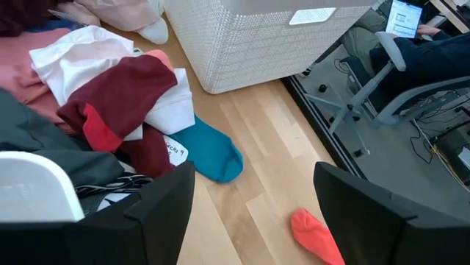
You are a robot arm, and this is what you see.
Forward gap along the gripper's pointing direction between gripper tips and the red sock near [316, 232] in millimetres?
around 189 mm
fingertips to the teal sock near [213, 154], forward component along the approach axis only in millimetres?
around 257 mm
To get the tool pointing straight at the red sock near [316, 232], which way do I go and by how much in millimetres?
right 112 mm, down 210 mm
